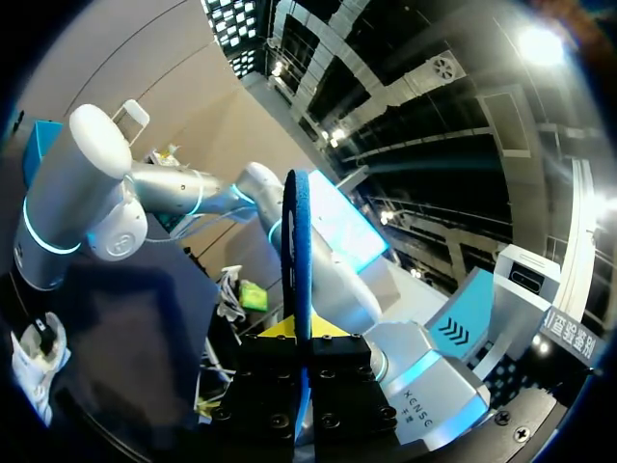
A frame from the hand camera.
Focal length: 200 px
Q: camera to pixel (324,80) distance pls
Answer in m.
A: 4.43 m
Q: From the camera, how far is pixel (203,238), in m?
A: 2.15 m
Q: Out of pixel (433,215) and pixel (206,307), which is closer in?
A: Pixel (206,307)
